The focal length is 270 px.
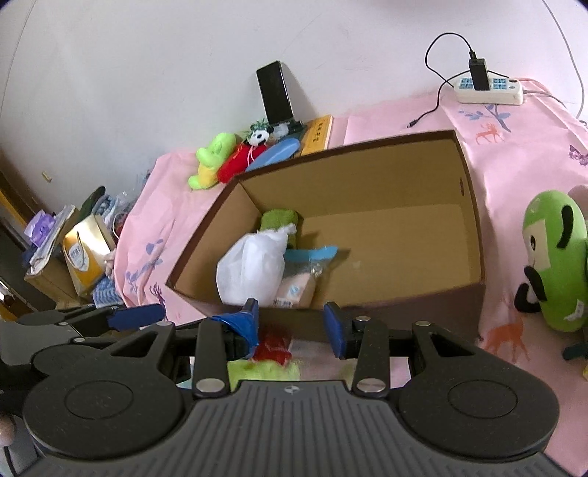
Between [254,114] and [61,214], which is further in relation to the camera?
[61,214]

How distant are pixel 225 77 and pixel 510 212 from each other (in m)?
0.722

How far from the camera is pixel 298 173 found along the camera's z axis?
36.9 centimetres

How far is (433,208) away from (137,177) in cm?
108.1

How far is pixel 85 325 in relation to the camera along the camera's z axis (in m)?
0.149

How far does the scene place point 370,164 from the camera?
323 millimetres

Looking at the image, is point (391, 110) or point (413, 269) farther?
point (391, 110)

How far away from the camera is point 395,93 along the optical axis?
0.582 metres

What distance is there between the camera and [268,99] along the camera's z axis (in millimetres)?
624

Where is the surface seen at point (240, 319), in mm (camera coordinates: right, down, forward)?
(-21, 32, 105)

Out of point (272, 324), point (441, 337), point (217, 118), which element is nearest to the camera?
point (441, 337)

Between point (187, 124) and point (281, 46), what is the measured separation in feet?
1.309

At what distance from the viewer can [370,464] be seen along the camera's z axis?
3.5cm

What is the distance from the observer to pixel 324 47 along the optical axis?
535mm

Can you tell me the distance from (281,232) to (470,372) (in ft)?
1.015

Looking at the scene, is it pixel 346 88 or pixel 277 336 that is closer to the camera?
pixel 277 336

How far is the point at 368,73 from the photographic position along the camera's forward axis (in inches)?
22.09

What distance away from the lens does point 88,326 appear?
0.152 meters

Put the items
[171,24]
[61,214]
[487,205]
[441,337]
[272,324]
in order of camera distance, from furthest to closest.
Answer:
[61,214]
[171,24]
[487,205]
[272,324]
[441,337]

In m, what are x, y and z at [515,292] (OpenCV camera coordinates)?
(0.221, 0.052, 0.204)

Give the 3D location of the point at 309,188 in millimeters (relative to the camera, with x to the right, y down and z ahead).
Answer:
(22, -74, 386)

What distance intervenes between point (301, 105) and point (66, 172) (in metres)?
1.329

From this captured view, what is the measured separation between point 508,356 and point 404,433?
8.88 inches
